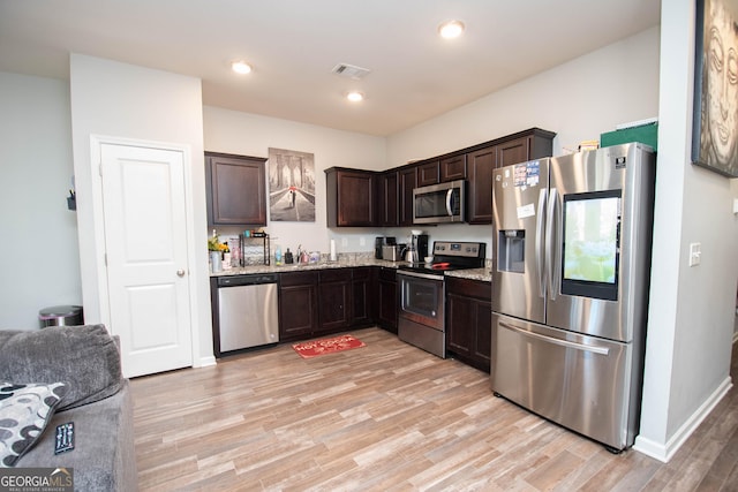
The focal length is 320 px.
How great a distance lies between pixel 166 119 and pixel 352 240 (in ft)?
9.20

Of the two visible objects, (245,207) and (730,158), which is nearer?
(730,158)

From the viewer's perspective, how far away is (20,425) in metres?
1.10

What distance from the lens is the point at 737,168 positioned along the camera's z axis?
230 cm

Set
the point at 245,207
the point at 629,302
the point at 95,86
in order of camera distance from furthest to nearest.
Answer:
the point at 245,207, the point at 95,86, the point at 629,302

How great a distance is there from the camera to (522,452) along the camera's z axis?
194 centimetres

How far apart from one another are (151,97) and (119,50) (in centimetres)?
40

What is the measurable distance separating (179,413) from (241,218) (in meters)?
2.05

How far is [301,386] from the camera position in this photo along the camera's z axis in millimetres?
2785

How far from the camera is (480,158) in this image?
336 centimetres

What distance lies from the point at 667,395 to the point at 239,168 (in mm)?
4059

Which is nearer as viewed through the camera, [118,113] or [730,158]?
[730,158]

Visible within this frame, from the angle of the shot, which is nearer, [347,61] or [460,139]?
[347,61]

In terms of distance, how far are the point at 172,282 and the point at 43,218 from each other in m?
1.44

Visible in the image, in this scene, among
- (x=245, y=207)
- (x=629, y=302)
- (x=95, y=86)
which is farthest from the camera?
(x=245, y=207)

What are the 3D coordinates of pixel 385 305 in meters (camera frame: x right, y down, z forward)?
(0.22, 0.78, 4.22)

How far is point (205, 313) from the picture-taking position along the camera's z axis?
129 inches

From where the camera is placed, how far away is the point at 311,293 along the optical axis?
3926 millimetres

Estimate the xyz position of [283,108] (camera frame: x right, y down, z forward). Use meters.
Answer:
(-1.06, -1.69, 4.00)

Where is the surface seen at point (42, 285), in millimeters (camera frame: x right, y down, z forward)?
(-3196, 383, 3170)

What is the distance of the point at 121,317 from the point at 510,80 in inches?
172

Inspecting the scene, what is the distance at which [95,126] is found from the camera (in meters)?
2.77

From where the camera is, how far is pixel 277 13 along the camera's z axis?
2234mm
